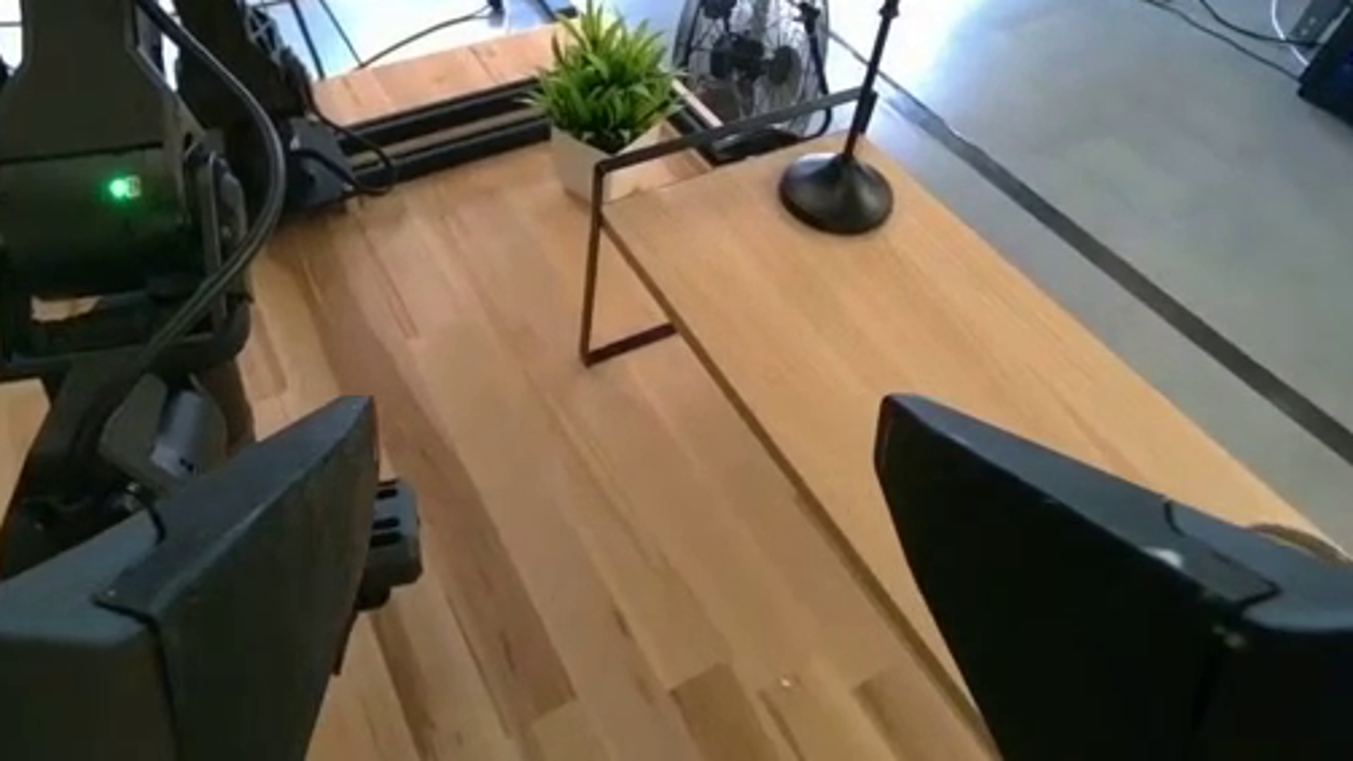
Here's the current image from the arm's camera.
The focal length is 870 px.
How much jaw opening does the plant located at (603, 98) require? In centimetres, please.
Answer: About 9.5 cm.
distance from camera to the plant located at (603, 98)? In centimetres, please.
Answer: About 66.2 cm.
